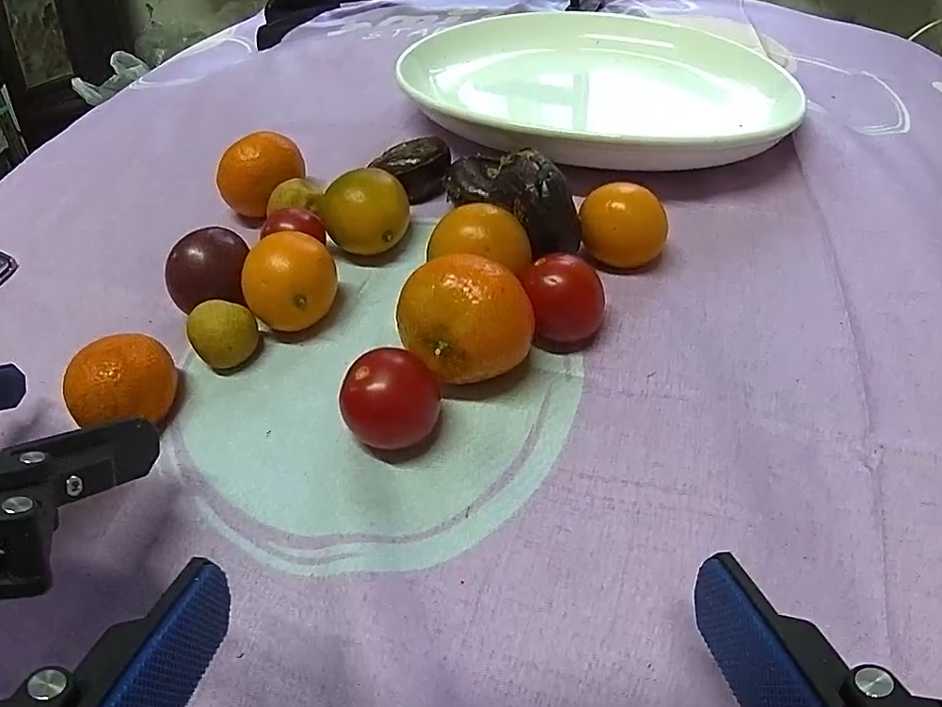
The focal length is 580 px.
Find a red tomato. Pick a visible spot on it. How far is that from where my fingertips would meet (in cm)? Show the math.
Where the fingertips would meet: pixel (471, 557), depth ≈ 12.9 cm
Red tomato: pixel (390, 399), depth ≈ 16.1 cm
Ahead = object depth - fingertip depth = 16.1 - 12.9 = 3.2 cm
Right of the fingertips ≈ -2.3 cm
Down from the fingertips ≈ -3.6 cm
Total distance = √(ahead² + right² + down²) = √(3.2² + (-2.3)² + (-3.6)²) = 5.3 cm
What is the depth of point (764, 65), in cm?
31.3
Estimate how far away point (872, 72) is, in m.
0.356
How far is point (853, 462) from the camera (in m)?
0.155
